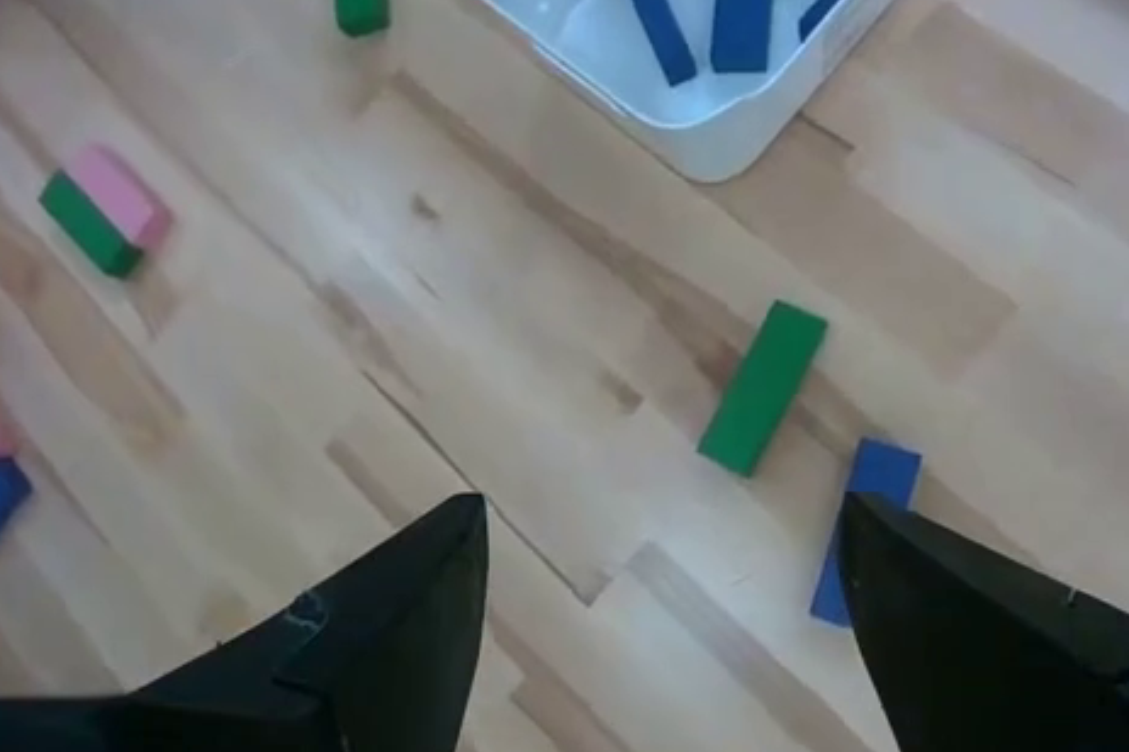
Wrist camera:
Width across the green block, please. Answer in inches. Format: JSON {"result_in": 1.0}
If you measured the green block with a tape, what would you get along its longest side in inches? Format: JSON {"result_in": 2.9}
